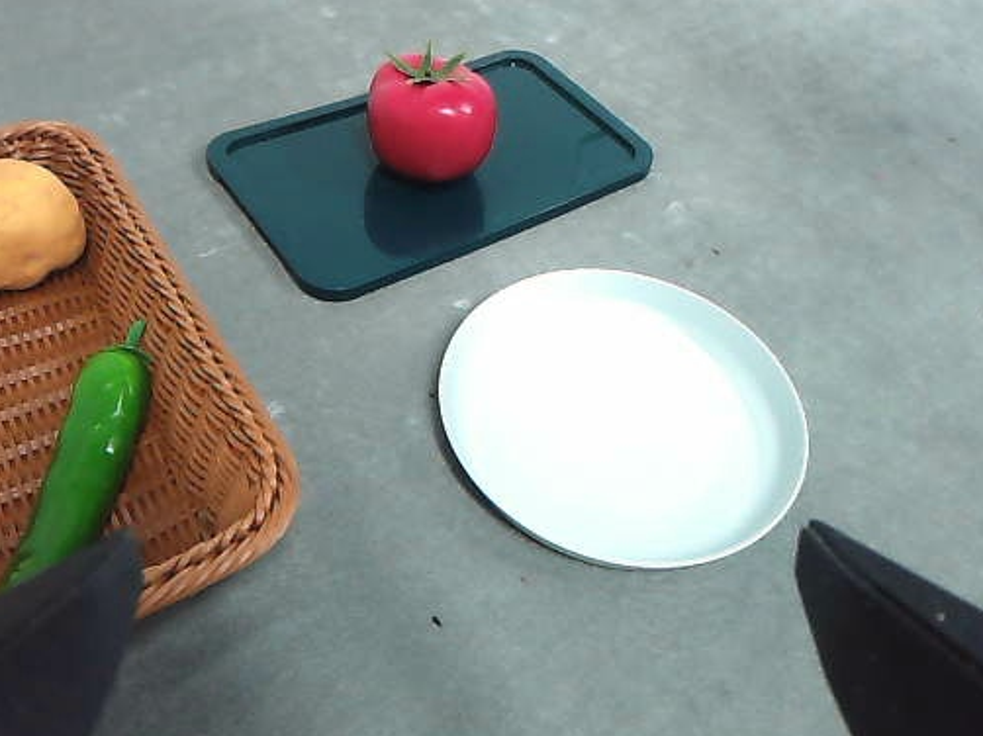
How far is the wicker basket at pixel x=206, y=435 to the green pepper at pixel x=89, y=457?
Answer:
4.8 centimeters
Now determine: the empty pale plate at pixel x=619, y=417 or the tray at pixel x=537, y=161, which is farther from the camera?
Answer:
The tray
Estimate the empty pale plate at pixel x=619, y=417's real width, not how big it looks in the image.
Answer:
18.8 centimeters
What's the distance from my viewpoint to the wicker basket at pixel x=206, y=435?
Answer:
38.8 centimeters
Which sits closer to the camera, the tomato at pixel x=433, y=120 or the green pepper at pixel x=89, y=457, in this frame?
Answer:
The green pepper
